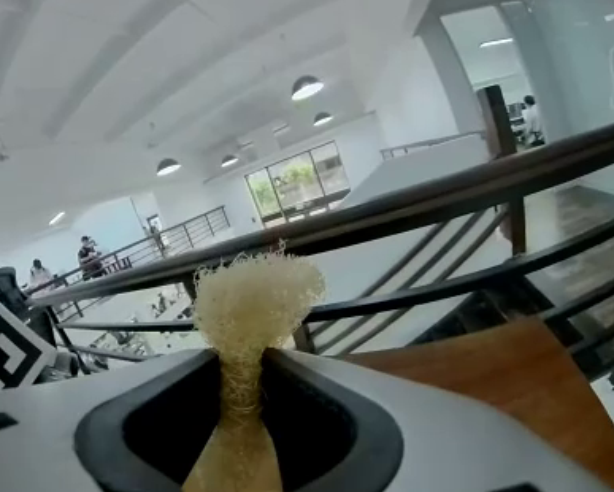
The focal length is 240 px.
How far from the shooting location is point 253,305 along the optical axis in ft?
0.315

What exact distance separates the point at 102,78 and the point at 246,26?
2419mm

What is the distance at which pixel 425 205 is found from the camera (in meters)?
0.456

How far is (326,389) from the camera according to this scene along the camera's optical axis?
7.5 centimetres

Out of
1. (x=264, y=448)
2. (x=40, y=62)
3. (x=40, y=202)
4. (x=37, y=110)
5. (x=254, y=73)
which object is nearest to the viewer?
(x=264, y=448)

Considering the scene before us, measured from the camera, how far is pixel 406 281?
6.692 feet

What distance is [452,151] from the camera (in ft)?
5.825

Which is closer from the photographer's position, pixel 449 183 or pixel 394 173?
pixel 449 183

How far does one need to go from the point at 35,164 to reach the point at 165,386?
17.647ft

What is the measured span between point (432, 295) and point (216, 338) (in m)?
0.551

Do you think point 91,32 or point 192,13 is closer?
point 91,32

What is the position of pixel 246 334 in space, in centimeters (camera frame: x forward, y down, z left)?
(9.4, 3.7, 2.4)

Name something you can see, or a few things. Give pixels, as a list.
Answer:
- beige mesh scrubber (251, 299)

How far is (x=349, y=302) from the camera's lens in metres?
0.595

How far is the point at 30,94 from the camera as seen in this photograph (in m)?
1.486

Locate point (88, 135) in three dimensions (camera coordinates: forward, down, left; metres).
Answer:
(3.106, -2.204, 4.155)

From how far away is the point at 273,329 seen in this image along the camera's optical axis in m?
0.098

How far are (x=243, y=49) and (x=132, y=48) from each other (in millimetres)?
1866
